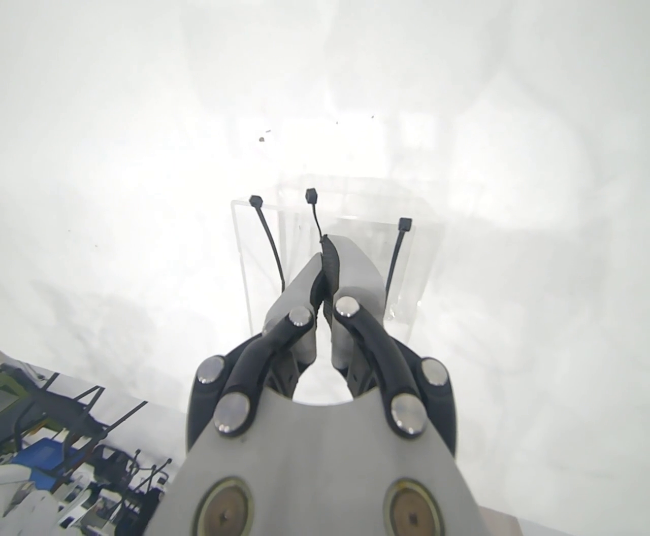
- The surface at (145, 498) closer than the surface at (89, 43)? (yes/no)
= no
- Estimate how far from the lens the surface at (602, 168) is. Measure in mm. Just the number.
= 100
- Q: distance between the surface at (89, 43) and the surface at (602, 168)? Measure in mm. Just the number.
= 264
